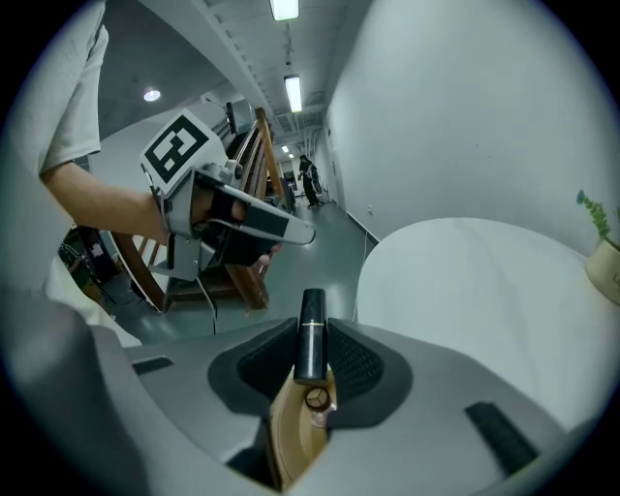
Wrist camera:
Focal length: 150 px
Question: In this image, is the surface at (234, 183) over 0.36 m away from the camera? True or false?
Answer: false

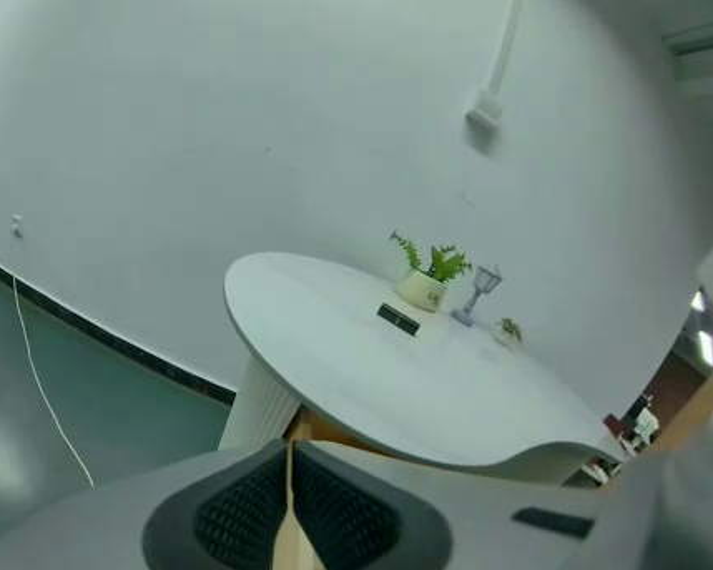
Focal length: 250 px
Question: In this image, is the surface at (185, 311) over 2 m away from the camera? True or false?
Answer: false

